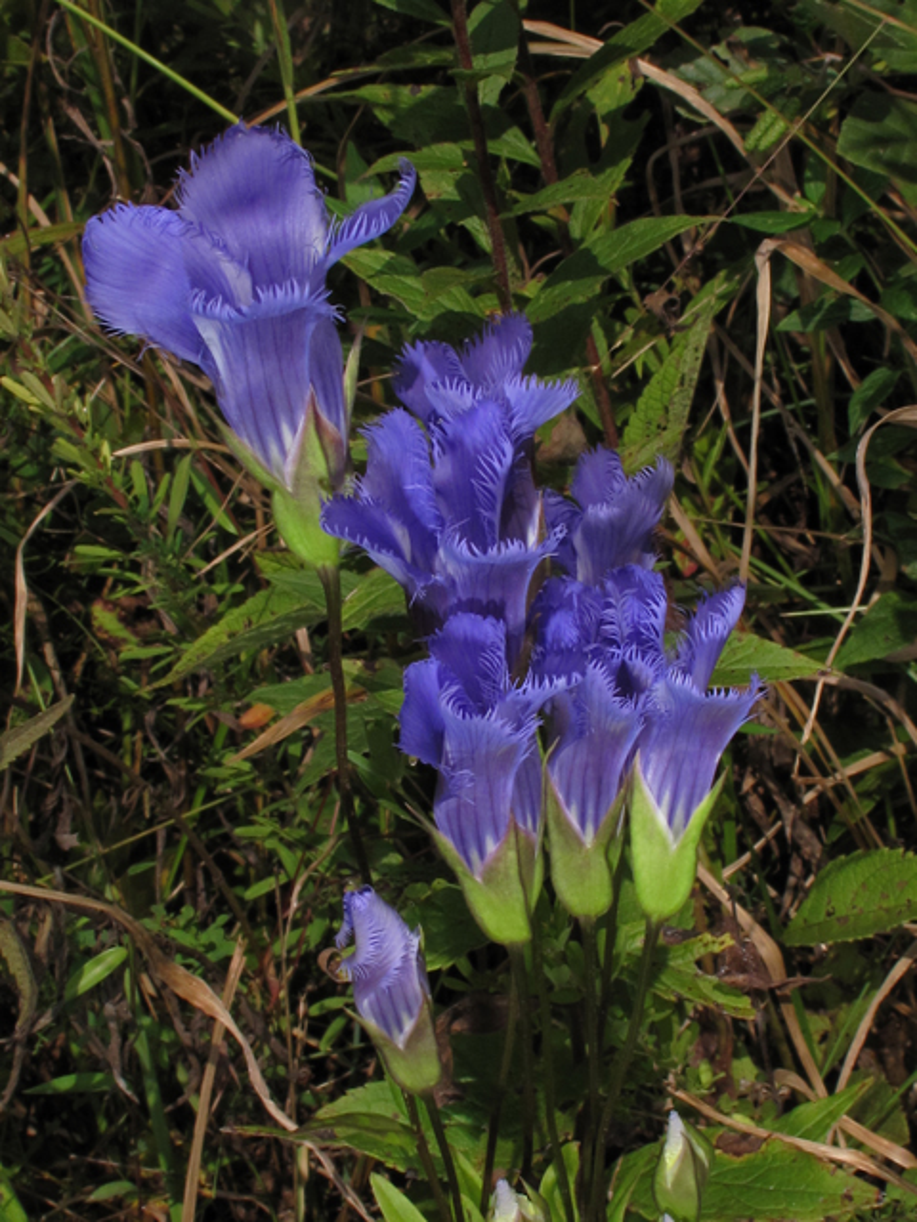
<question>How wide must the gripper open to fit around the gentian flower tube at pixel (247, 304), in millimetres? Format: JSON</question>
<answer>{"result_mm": 40}</answer>
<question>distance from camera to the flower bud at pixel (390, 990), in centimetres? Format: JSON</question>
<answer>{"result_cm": 21.8}</answer>
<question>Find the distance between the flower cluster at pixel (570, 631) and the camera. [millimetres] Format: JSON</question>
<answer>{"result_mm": 212}</answer>
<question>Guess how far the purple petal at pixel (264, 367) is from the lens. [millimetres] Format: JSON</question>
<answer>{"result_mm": 218}</answer>
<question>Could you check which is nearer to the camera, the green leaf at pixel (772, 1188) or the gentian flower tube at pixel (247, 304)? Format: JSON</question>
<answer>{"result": "gentian flower tube"}</answer>
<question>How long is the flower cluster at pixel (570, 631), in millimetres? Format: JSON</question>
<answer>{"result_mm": 75}</answer>
